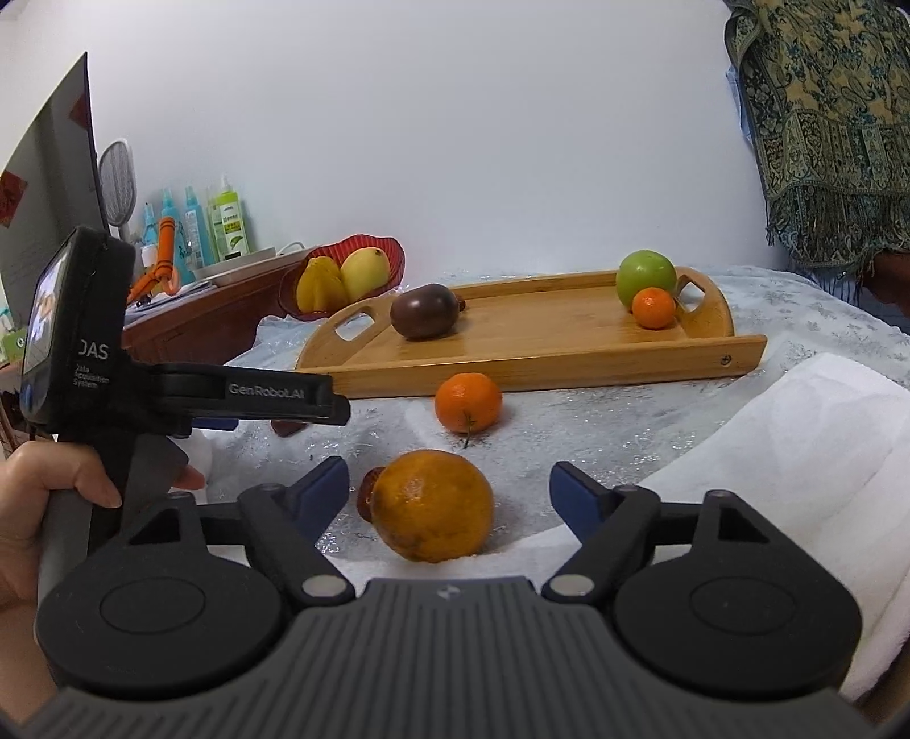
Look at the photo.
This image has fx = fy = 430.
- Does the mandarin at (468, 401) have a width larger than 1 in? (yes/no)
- Yes.
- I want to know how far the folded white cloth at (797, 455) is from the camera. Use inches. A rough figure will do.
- About 6 in.
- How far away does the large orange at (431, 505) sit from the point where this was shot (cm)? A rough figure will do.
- About 15 cm.
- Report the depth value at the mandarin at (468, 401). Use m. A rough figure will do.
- About 0.24 m.
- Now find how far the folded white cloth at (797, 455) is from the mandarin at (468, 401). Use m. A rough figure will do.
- About 0.19 m.
